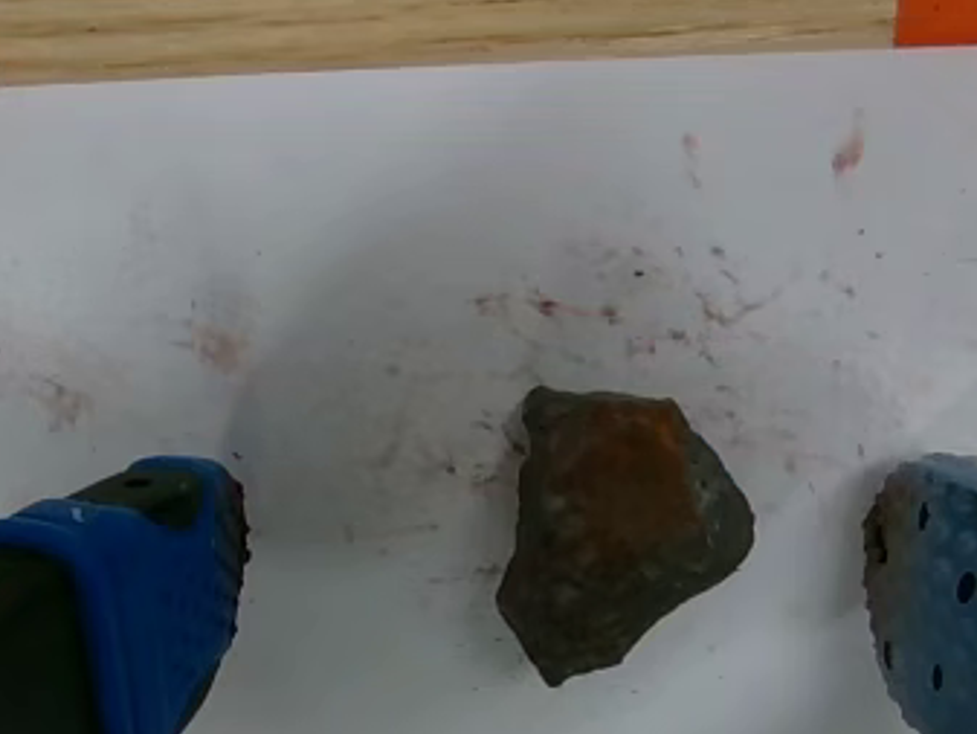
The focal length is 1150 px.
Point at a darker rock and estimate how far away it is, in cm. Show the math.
Pixel: (636, 520)
Endpoints: (499, 588), (693, 432)
Apparent size = √((693 - 499)² + (588 - 432)²) = 249 px
True size ≈ 2.5 cm
Depth = focal length × true size / apparent size = 1150 × 2.5 / 249 = 11.5 cm
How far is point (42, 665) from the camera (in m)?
0.09
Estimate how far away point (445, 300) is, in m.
0.11
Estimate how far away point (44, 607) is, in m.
0.09
